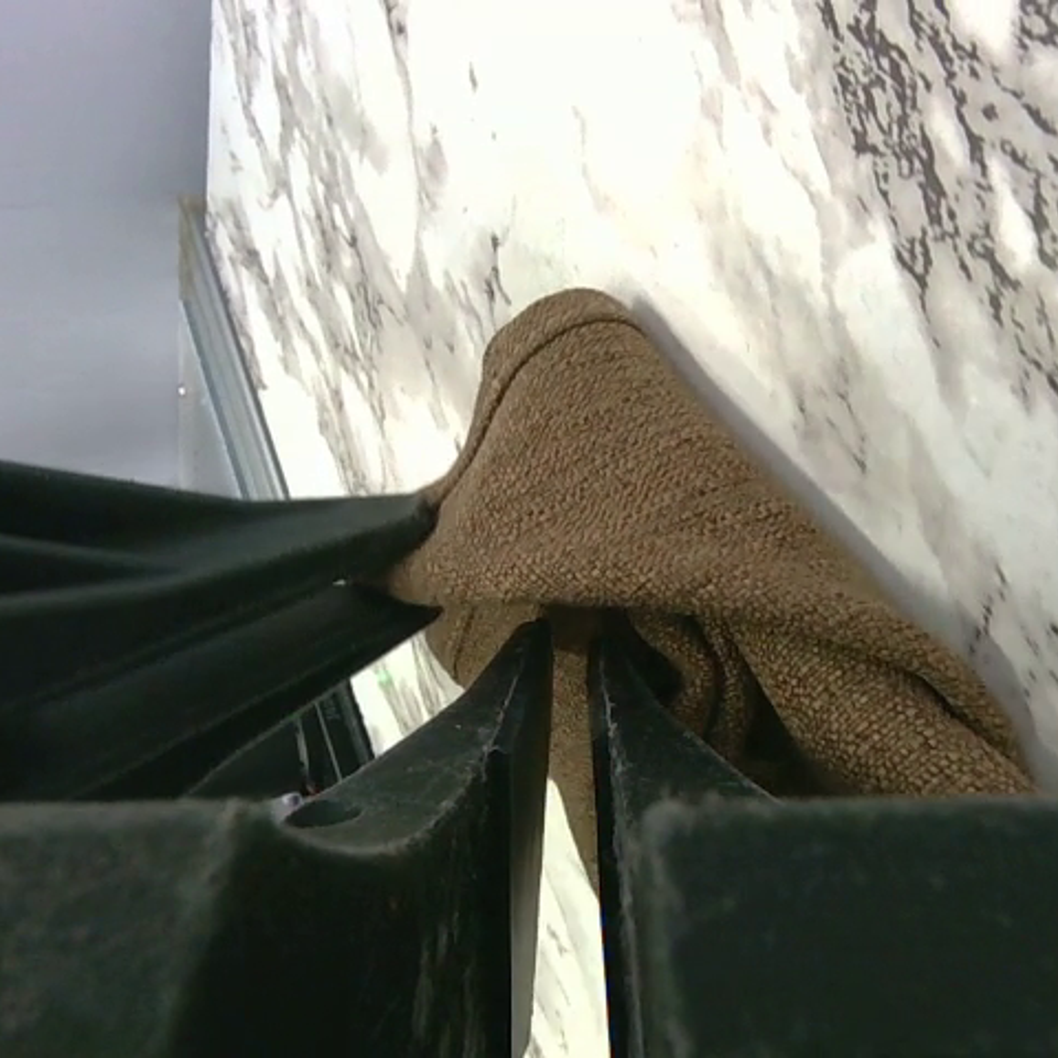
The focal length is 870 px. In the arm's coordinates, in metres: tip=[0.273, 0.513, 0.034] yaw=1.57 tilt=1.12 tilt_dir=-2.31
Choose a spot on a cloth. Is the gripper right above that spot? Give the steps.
Cloth: at (594, 497)
Spot straight below the gripper: (570, 648)
Error right in the image ≈ 0.016 m
Error up in the image ≈ 0.029 m
Image right, in the arm's axes = (cos(yaw), sin(yaw)) = (cos(1.57), sin(1.57)) = (0.001, 1.000)
Image up, in the arm's axes = (-sin(yaw), cos(yaw)) = (-1.000, 0.001)
Move = error right × image right + error up × image up = 0.016 × (0.001, 1.000) + 0.029 × (-1.000, 0.001) = (-0.029, 0.016) m
New position = tip + move = (0.273, 0.513) + (-0.029, 0.016) = (0.244, 0.529) m
Distance to move = √((-0.029)² + 0.016²) = 0.033 m
Lined up (within 0.02 m)? 0.033 ≥ 0.02, so no
